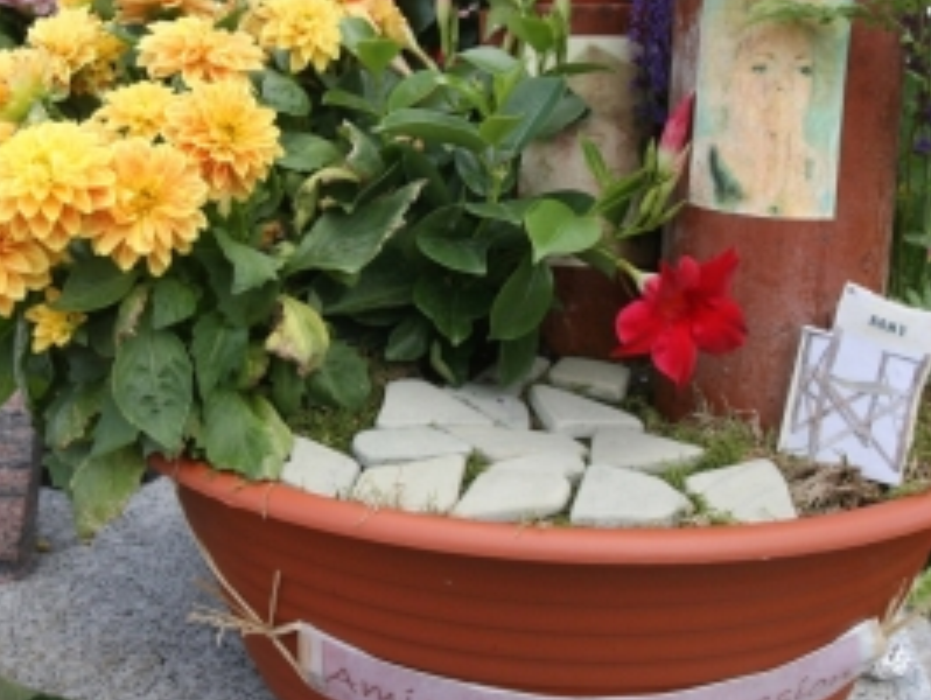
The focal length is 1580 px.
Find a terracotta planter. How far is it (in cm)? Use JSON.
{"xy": [558, 621], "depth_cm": 80.9}
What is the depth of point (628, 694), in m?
0.82
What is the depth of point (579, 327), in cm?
91.7
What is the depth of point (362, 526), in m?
0.81
